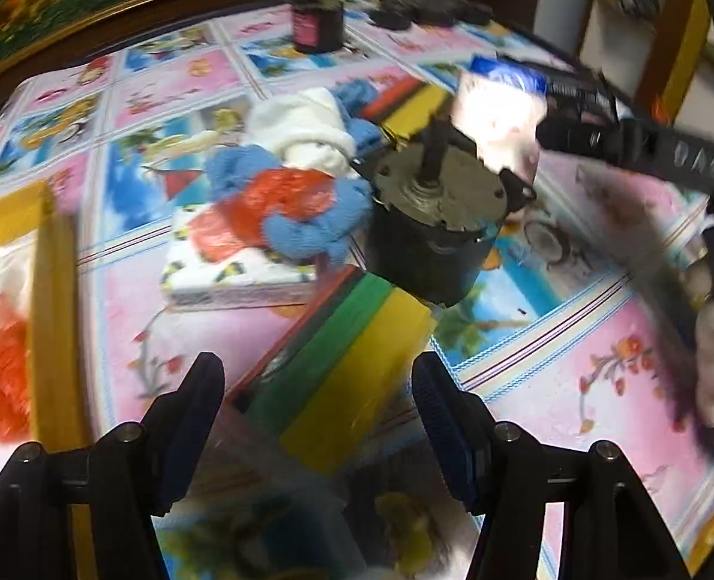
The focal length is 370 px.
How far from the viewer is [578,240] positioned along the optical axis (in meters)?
0.20

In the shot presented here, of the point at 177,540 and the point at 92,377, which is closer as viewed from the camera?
the point at 177,540

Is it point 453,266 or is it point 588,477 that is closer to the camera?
point 588,477

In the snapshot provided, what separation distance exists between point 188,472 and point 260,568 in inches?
2.67

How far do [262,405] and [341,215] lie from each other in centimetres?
7.5

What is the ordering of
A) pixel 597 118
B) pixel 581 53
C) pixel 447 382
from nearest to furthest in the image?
pixel 447 382 → pixel 597 118 → pixel 581 53

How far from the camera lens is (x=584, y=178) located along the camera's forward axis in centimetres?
23.4

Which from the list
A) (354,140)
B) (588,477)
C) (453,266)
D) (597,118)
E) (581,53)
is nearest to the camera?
(588,477)

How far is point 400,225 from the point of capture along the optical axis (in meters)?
0.13

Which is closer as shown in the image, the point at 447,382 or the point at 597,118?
the point at 447,382

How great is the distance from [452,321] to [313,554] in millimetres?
117

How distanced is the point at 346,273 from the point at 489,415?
8.8 cm

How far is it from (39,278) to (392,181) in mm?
167

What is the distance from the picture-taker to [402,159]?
0.485 ft

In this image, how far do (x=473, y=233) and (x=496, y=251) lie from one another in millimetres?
76

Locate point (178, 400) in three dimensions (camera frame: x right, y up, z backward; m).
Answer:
(-0.045, -0.030, -0.085)

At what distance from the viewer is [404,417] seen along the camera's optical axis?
0.470ft

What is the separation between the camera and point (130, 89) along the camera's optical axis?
29.8 cm

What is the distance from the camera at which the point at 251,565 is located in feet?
0.35

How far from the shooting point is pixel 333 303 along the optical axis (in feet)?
0.49

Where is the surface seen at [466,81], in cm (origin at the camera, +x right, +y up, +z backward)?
(6.4, 11.4, -17.6)

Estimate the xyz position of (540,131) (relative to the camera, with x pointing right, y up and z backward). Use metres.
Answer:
(0.090, 0.073, -0.150)

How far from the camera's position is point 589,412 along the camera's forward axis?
14.4cm
